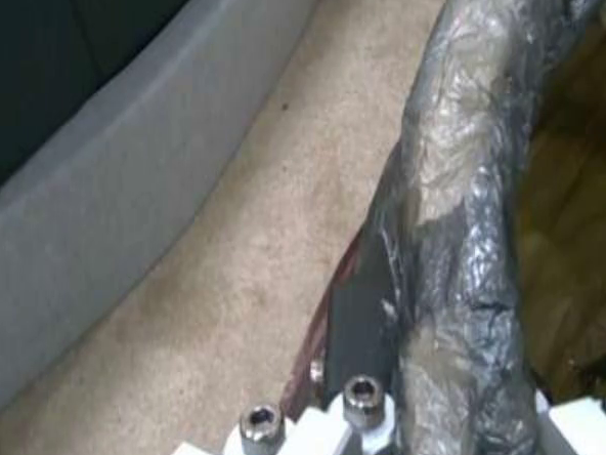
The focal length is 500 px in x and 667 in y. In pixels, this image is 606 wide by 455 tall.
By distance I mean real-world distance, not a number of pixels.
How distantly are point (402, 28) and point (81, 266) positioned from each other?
635mm

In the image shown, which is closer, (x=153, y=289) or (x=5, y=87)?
(x=5, y=87)

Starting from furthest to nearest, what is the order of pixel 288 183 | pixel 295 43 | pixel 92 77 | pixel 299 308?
pixel 295 43, pixel 288 183, pixel 299 308, pixel 92 77

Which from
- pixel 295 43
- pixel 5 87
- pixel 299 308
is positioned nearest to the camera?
pixel 5 87

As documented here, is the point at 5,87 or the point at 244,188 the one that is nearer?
the point at 5,87

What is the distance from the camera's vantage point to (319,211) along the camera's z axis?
695 mm

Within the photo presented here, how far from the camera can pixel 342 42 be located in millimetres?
919

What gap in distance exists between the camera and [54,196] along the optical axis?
0.512 metres

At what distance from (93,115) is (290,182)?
0.921ft

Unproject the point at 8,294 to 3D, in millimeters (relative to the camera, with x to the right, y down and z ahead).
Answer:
(-287, 50, 509)

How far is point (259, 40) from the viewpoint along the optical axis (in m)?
0.769

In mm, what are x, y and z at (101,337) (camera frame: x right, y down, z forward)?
(-240, 100, 615)

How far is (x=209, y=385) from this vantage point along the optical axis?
1.852ft

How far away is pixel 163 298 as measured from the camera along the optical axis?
2.099 ft

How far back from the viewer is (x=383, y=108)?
0.804 m

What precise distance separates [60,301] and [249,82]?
35.3 centimetres

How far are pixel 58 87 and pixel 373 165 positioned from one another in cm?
40.7

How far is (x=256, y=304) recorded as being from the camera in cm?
62.0

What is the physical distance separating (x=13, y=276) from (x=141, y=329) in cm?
15.2

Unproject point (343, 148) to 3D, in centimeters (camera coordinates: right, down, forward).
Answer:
(6.3, -8.8, 76.1)

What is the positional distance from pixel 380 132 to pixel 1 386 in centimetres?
54.7

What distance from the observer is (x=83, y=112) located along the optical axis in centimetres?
53.5
